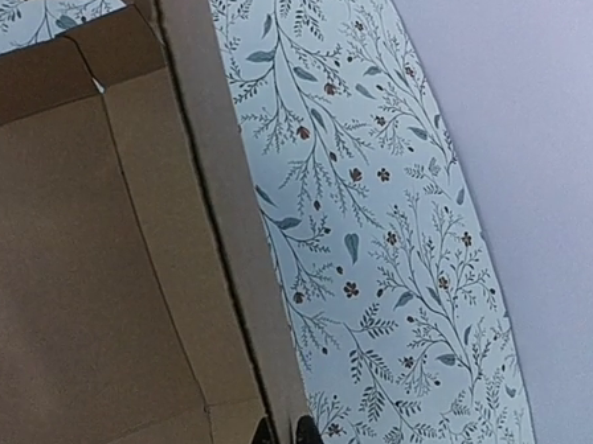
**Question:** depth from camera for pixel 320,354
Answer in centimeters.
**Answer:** 42.2 cm

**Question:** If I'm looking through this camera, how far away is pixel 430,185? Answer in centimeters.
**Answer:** 54.3 cm

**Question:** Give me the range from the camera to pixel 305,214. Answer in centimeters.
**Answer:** 45.2 cm

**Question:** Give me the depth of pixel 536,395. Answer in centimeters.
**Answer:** 53.1 cm

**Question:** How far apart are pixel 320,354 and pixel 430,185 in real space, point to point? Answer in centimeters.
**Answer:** 25.4 cm

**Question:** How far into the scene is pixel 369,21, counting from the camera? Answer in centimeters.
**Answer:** 57.4 cm

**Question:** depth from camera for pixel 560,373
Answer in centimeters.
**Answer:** 49.4 cm

